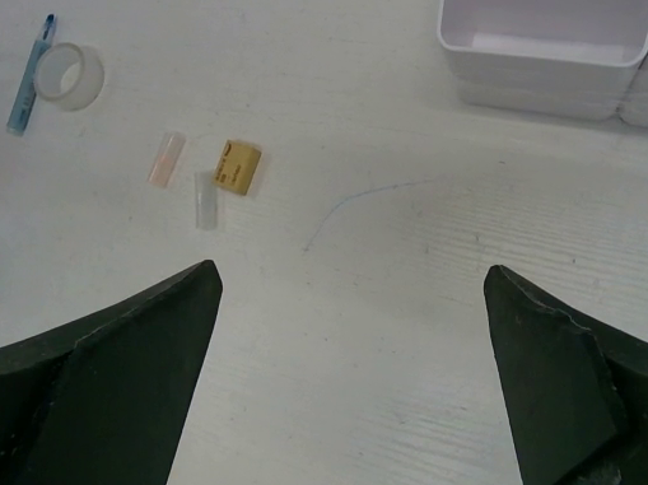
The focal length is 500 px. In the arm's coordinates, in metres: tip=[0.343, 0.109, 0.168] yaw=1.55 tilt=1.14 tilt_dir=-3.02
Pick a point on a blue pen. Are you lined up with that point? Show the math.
Blue pen: pixel (28, 87)
Where the gripper would land, going straight down: (436, 306)
Error right in the image ≈ -0.330 m
Error up in the image ≈ 0.178 m
Image right, in the arm's axes = (cos(yaw), sin(yaw)) = (cos(1.55), sin(1.55)) = (0.021, 1.000)
Image up, in the arm's axes = (-sin(yaw), cos(yaw)) = (-1.000, 0.021)
Move = error right × image right + error up × image up = -0.330 × (0.021, 1.000) + 0.178 × (-1.000, 0.021) = (-0.185, -0.326) m
Goal = tip + move = (0.343, 0.109) + (-0.185, -0.326) = (0.158, -0.217) m
Distance to move = √((-0.185)² + (-0.326)²) = 0.375 m
Lined up (within 0.02 m)? 0.375 ≥ 0.02, so no
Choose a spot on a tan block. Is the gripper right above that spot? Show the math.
Tan block: pixel (238, 167)
Where the gripper would land, going straight down: (436, 306)
Error right in the image ≈ -0.128 m
Error up in the image ≈ 0.090 m
Image right, in the arm's axes = (cos(yaw), sin(yaw)) = (cos(1.55), sin(1.55)) = (0.021, 1.000)
Image up, in the arm's axes = (-sin(yaw), cos(yaw)) = (-1.000, 0.021)
Move = error right × image right + error up × image up = -0.128 × (0.021, 1.000) + 0.090 × (-1.000, 0.021) = (-0.093, -0.126) m
Goal = tip + move = (0.343, 0.109) + (-0.093, -0.126) = (0.250, -0.017) m
Distance to move = √((-0.093)² + (-0.126)²) = 0.157 m
Lined up (within 0.02 m)? 0.157 ≥ 0.02, so no
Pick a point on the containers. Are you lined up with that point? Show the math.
Containers: pixel (544, 42)
Where the gripper would land, going straight down: (436, 306)
Error right in the image ≈ 0.070 m
Error up in the image ≈ 0.154 m
Image right, in the arm's axes = (cos(yaw), sin(yaw)) = (cos(1.55), sin(1.55)) = (0.021, 1.000)
Image up, in the arm's axes = (-sin(yaw), cos(yaw)) = (-1.000, 0.021)
Move = error right × image right + error up × image up = 0.070 × (0.021, 1.000) + 0.154 × (-1.000, 0.021) = (-0.153, 0.073) m
Goal = tip + move = (0.343, 0.109) + (-0.153, 0.073) = (0.190, 0.182) m
Distance to move = √((-0.153)² + 0.073²) = 0.170 m
Lined up (within 0.02 m)? 0.170 ≥ 0.02, so no
